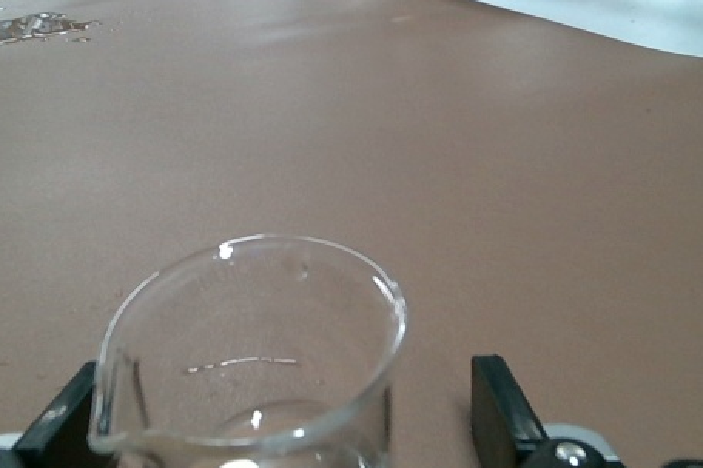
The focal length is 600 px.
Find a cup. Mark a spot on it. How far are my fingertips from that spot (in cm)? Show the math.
Where the fingertips would meet: at (297, 365), depth ≈ 16.4 cm
Cup: at (248, 354), depth ≈ 17.7 cm
Ahead = object depth − fingertip depth = 17.7 − 16.4 = 1.3 cm
Right of the fingertips ≈ -1.5 cm
Down from the fingertips ≈ 0.2 cm
Straight-line distance = √(ahead² + right² + down²) = √(1.3² + (-1.5)² + 0.2²) = 2.0 cm
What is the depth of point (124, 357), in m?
0.172
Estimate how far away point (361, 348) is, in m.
0.177
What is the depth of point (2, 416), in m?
0.163
